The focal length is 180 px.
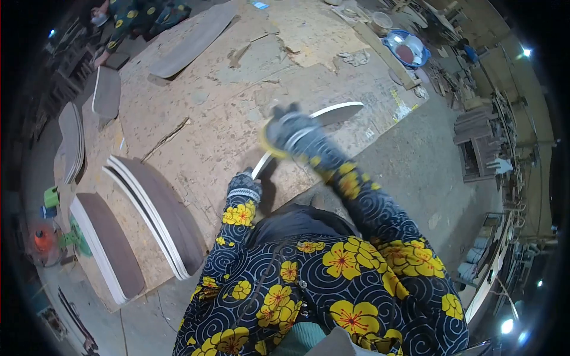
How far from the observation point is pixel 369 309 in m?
0.158

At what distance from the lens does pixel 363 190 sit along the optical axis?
312 mm

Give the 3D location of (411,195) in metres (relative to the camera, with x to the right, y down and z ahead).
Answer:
(1.304, 0.094, 1.557)

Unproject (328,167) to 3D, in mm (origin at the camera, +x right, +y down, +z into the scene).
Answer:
(80, -35, 329)

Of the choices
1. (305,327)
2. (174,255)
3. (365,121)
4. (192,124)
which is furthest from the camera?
(365,121)

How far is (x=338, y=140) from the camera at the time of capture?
666 mm

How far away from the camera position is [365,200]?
308 millimetres

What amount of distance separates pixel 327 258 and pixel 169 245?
1.390ft

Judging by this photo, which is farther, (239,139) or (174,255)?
(239,139)

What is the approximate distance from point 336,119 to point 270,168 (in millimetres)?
324

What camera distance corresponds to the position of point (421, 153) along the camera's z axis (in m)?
1.619

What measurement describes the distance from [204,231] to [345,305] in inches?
21.92

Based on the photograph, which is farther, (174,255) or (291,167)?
(291,167)

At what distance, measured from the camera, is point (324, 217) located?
454mm

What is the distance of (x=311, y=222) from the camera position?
416mm

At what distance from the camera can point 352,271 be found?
21.9cm

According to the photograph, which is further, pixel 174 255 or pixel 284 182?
pixel 284 182

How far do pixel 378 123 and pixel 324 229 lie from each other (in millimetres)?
586

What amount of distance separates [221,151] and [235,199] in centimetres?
28.4

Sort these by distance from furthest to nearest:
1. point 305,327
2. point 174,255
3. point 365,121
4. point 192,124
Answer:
point 365,121 → point 192,124 → point 174,255 → point 305,327

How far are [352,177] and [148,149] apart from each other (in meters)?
0.728

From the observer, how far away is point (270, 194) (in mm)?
642

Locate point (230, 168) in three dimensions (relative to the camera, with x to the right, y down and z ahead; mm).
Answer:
(-192, -63, 619)
